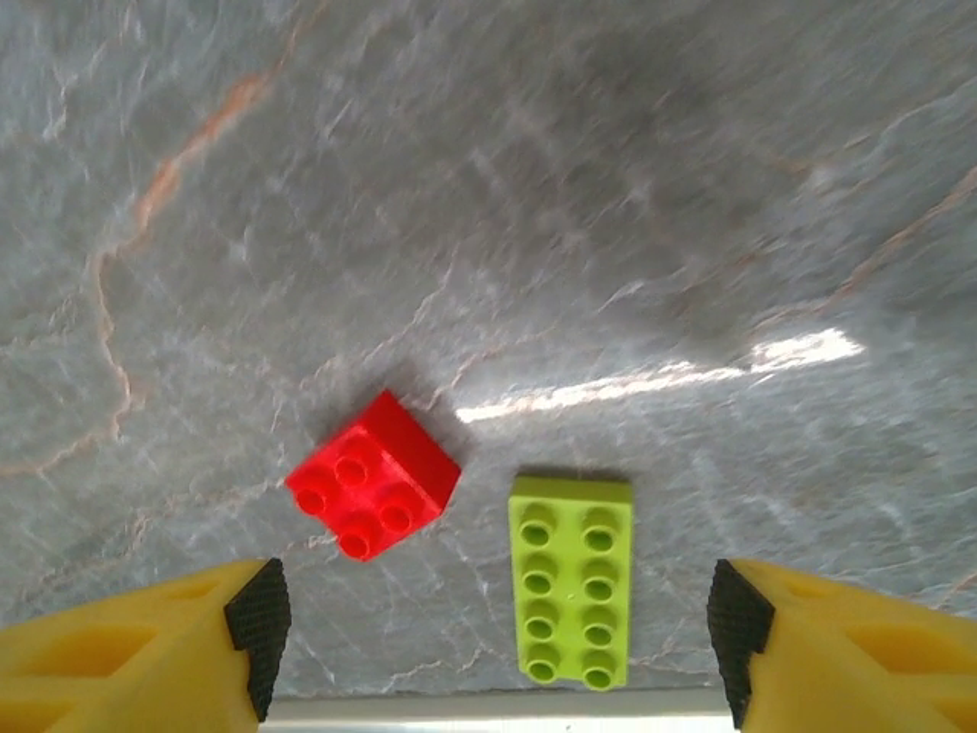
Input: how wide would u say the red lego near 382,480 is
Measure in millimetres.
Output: 35 mm or so.
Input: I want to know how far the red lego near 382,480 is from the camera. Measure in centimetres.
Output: Depth: 15 cm.
